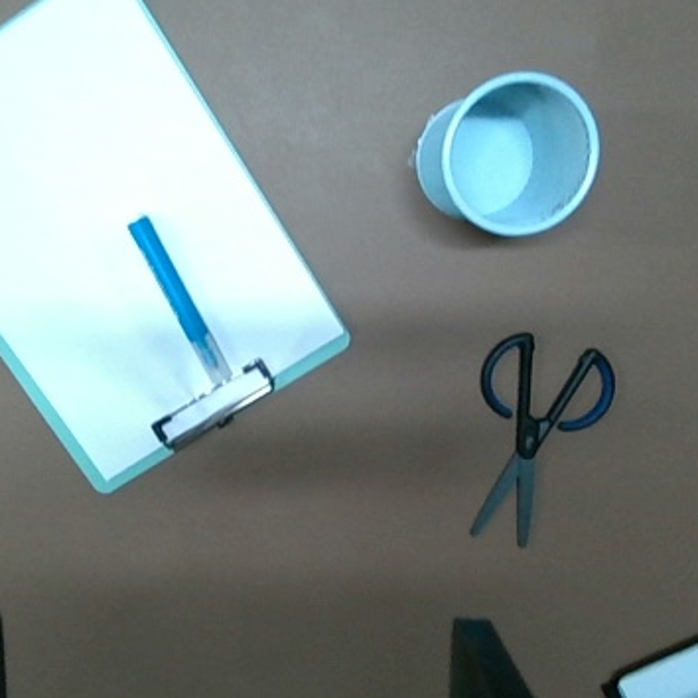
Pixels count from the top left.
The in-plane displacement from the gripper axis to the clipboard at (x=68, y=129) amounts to 13.4 cm left and 17.6 cm up.
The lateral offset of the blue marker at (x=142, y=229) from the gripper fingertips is 8.3 cm left.
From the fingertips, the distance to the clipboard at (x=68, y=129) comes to 44.2 cm.
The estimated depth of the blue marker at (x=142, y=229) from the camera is 52.1 cm.
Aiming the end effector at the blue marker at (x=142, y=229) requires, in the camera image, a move up.
